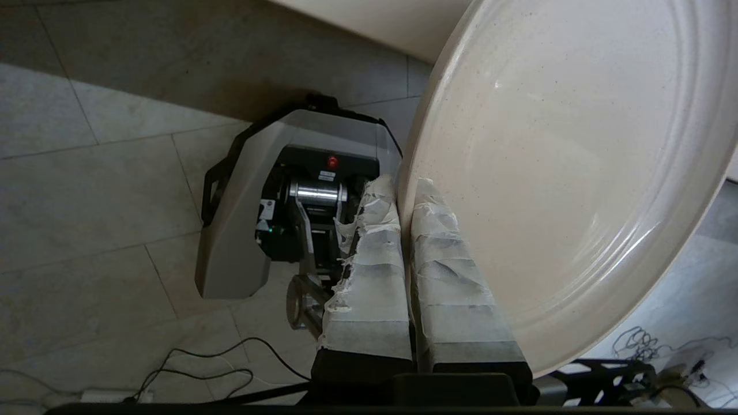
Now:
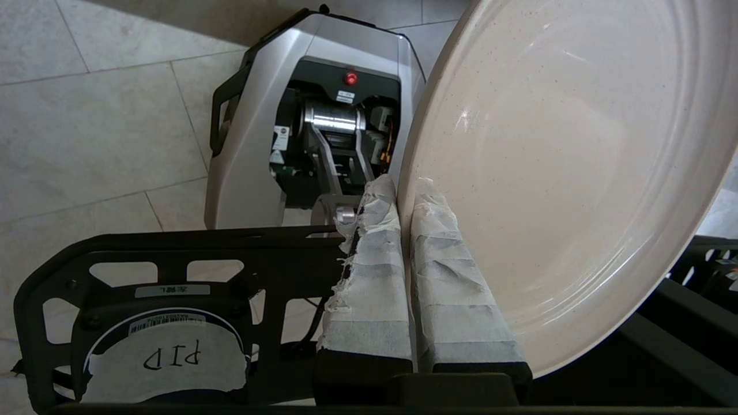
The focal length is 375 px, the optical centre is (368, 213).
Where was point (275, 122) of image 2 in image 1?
[262, 196]
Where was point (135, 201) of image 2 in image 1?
[135, 252]
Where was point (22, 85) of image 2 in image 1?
[39, 156]
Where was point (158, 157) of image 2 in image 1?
[158, 214]
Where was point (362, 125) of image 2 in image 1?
[344, 196]
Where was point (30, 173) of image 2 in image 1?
[42, 229]
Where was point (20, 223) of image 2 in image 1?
[30, 271]
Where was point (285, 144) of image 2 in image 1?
[271, 214]
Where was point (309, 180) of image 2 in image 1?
[294, 242]
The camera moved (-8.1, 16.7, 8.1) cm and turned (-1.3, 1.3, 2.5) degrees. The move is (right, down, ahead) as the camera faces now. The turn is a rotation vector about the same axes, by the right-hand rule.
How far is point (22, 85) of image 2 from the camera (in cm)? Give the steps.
Match in image 1: (39, 156)
Lens distortion: small
Without the rotation = (39, 156) rotated by (1.3, -1.3, -2.5) degrees = (20, 161)
Shift in y = 161 - 85 = 76 px
Pixels from centre = 161 - 213 = -52 px
Depth = (focal length * move down - pixels from centre * move ahead) / shift = (375 * 16.7 - (-52) * 8.1) / 76 = (6262.5 - (-421.2)) / 76 = 6683.7 / 76 = 87.9 cm
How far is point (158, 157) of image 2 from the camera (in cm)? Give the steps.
Match in image 1: (158, 214)
Lens distortion: small
Without the rotation = (158, 214) rotated by (1.3, -1.3, -2.5) degrees = (147, 215)
Shift in y = 215 - 157 = 58 px
Pixels from centre = 215 - 213 = 2 px
Depth = (focal length * move down - pixels from centre * move ahead) / shift = (375 * 16.7 - 2 * 8.1) / 58 = (6262.5 - 16.2) / 58 = 6246.3 / 58 = 107.7 cm
